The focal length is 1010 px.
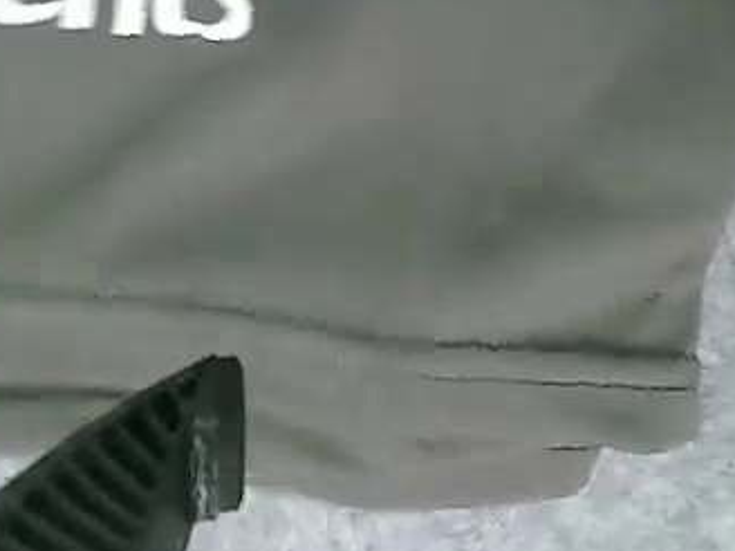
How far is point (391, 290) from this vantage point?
20.1 cm

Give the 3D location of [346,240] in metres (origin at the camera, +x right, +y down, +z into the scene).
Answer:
(-0.004, -0.007, 0.198)

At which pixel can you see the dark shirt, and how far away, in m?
(317, 113), 0.188 m

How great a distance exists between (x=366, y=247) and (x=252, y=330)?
0.097ft

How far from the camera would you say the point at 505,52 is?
183 millimetres

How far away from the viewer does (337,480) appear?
0.22 m

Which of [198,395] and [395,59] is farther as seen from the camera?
[395,59]

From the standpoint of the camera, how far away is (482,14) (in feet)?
0.59

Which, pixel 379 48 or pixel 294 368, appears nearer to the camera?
pixel 379 48

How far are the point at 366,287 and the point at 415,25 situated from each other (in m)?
0.05

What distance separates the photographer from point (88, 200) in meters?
0.20

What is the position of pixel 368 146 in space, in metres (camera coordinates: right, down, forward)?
(0.000, -0.024, 0.190)

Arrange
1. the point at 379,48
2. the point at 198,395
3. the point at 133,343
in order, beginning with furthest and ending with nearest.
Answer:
the point at 133,343 > the point at 379,48 > the point at 198,395

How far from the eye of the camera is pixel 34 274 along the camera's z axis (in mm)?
202

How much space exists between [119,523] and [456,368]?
11.5 centimetres

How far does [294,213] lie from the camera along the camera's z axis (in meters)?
0.20

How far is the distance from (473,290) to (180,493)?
0.320ft

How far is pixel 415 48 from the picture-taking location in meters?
0.18
